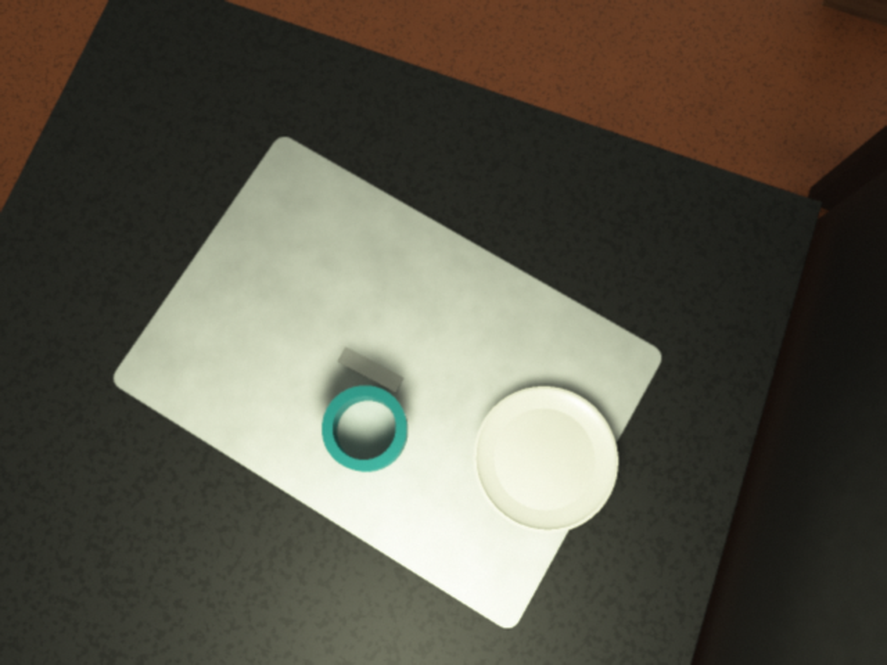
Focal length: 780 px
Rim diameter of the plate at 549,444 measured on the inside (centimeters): 17.1
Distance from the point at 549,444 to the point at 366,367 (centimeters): 24.9
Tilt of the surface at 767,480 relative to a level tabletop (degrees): 90
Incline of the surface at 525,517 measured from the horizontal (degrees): 22
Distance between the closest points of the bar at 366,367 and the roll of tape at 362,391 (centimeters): 0.8
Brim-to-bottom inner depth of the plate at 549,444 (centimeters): 1.0
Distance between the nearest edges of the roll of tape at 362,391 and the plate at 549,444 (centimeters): 8.4
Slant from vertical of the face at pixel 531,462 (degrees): 90
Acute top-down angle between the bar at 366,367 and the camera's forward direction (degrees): 64
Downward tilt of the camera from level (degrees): 78
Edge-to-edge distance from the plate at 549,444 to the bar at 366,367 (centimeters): 11.4
